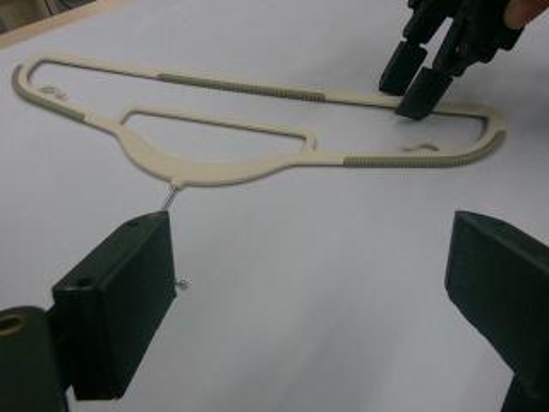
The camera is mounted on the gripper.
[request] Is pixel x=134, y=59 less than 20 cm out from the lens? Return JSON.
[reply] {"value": false}
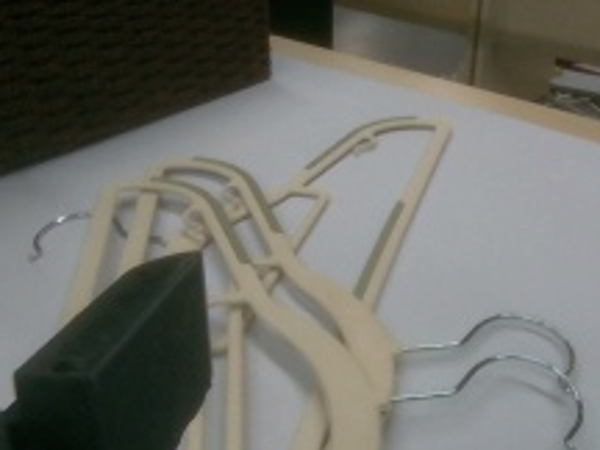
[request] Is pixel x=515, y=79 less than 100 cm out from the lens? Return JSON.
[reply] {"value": false}
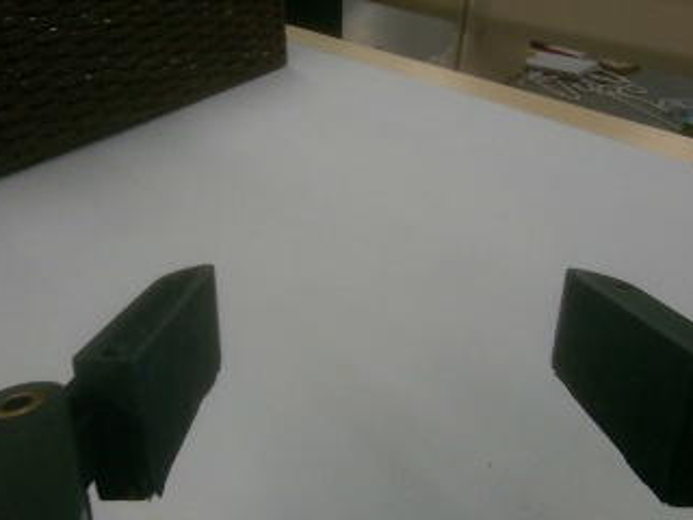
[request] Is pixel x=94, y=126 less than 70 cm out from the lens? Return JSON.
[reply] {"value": true}
